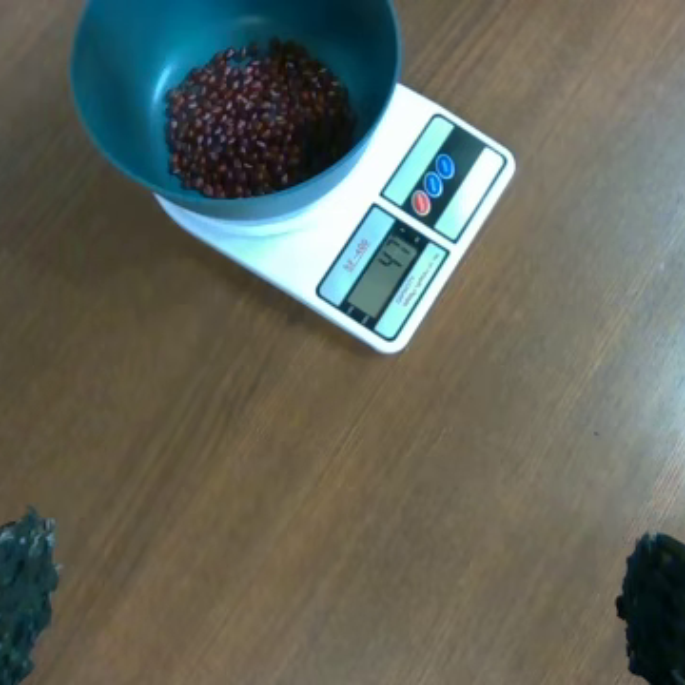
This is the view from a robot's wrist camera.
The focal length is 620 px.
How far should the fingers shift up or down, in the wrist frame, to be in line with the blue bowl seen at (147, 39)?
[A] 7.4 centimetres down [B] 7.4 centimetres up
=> [B] 7.4 centimetres up
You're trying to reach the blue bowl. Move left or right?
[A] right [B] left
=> [B] left
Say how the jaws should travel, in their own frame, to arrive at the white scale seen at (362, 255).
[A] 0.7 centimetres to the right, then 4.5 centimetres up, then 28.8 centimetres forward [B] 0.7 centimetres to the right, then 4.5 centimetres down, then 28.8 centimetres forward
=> [B] 0.7 centimetres to the right, then 4.5 centimetres down, then 28.8 centimetres forward
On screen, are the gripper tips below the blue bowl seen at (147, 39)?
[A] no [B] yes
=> [B] yes
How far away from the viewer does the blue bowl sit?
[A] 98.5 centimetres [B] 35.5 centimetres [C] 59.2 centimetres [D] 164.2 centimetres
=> [B] 35.5 centimetres
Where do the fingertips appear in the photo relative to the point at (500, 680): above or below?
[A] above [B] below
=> [A] above
